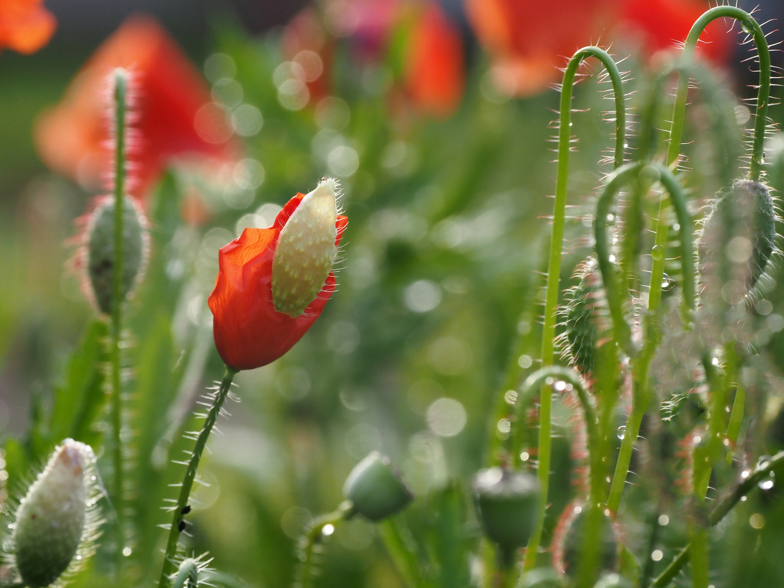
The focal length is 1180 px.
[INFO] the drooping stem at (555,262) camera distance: 7 in.
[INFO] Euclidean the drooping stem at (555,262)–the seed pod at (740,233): 1 in.
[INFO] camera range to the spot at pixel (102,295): 8 in.
